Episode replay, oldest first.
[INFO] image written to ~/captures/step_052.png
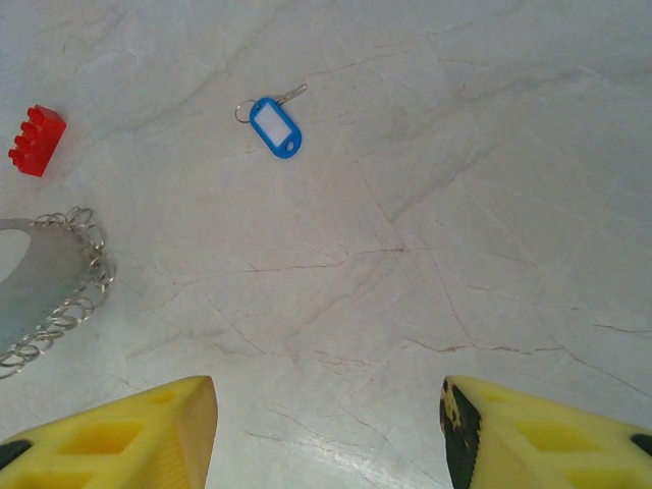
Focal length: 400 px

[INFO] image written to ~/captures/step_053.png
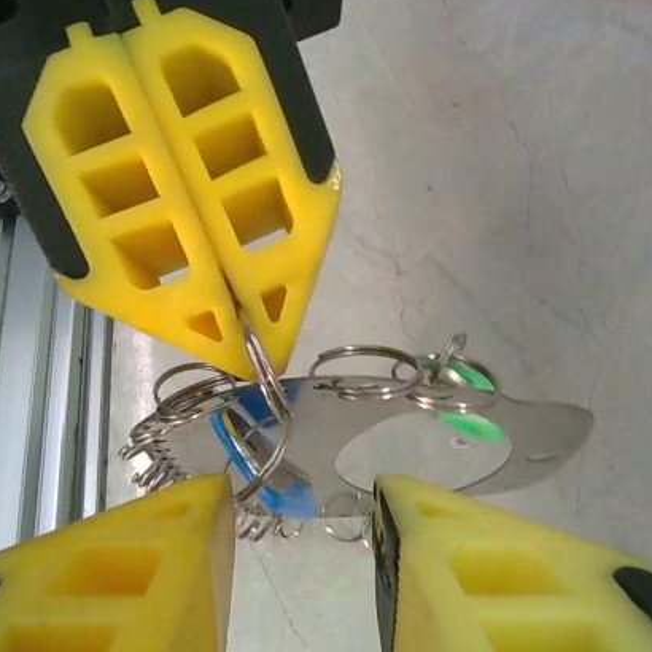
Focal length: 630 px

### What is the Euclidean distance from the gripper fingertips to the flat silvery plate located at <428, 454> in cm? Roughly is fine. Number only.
20

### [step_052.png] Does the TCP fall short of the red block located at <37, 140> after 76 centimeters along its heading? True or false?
false

